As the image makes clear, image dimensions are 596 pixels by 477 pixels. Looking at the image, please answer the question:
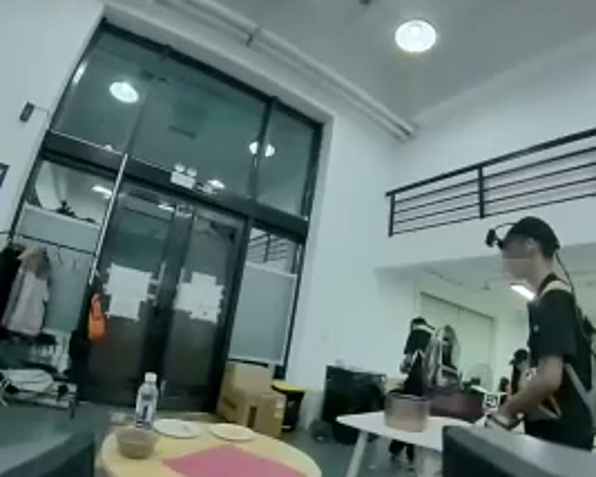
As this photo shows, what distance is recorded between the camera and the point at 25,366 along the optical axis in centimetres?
259.2

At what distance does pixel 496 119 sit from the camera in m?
4.32

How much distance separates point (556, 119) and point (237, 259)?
171.85 inches

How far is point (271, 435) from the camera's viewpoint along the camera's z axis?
313.9 cm

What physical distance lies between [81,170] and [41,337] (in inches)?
72.53

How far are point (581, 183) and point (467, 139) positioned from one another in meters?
1.88

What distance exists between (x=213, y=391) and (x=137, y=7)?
4.89 metres

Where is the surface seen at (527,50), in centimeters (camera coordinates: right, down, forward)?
(313.1, -261.2, 387.2)

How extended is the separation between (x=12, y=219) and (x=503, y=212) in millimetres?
5411

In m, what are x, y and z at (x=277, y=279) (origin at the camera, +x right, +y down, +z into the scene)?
(-0.275, 0.566, 4.573)

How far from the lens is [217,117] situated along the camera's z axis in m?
4.37

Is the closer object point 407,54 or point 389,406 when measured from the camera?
point 389,406

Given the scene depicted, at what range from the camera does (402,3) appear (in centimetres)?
391.2

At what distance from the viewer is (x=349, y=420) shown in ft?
4.95

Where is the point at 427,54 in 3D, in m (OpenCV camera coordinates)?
(1.900, -2.711, 4.536)

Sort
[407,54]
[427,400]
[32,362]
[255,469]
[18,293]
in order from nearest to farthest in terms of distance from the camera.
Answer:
[255,469] < [427,400] < [18,293] < [32,362] < [407,54]

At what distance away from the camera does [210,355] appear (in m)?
3.79

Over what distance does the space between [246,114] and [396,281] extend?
11.424 ft

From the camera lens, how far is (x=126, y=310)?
3328 millimetres

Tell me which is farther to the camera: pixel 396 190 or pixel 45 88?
pixel 396 190

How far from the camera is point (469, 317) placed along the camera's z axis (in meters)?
6.64

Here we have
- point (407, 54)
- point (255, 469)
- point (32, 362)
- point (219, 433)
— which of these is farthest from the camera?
point (407, 54)

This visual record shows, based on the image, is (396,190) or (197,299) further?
(396,190)
